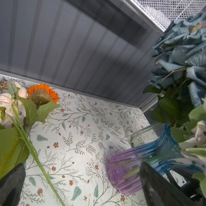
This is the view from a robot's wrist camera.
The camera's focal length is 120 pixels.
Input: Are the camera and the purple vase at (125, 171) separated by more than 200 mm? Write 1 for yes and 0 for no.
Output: 1
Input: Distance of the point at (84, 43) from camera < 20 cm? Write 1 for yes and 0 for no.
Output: 0
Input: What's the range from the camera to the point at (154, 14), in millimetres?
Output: The depth is 349 mm.
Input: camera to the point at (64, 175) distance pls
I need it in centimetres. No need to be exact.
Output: Roughly 29 cm.
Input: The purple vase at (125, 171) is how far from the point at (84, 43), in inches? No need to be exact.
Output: The distance is about 16 in.
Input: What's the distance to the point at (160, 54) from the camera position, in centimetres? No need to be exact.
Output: Around 22 cm.
